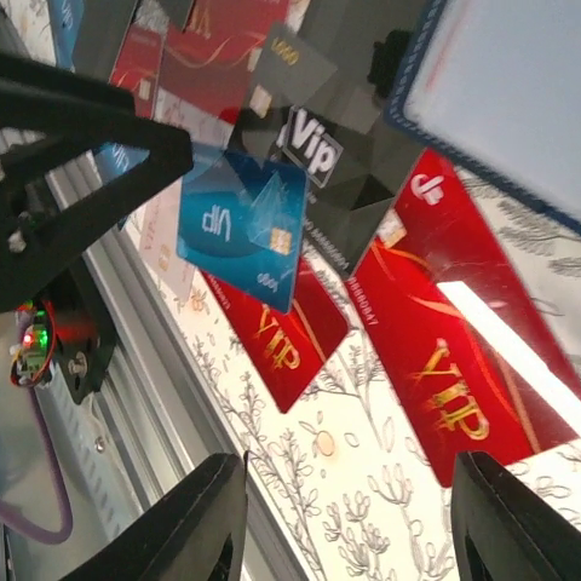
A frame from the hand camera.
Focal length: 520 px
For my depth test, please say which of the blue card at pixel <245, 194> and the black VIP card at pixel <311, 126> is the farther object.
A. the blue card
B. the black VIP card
A. the blue card
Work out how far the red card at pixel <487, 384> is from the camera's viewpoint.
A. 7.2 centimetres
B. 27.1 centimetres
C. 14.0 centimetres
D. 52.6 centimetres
C. 14.0 centimetres
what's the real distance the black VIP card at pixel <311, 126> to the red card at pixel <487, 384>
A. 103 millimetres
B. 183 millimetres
A. 103 millimetres
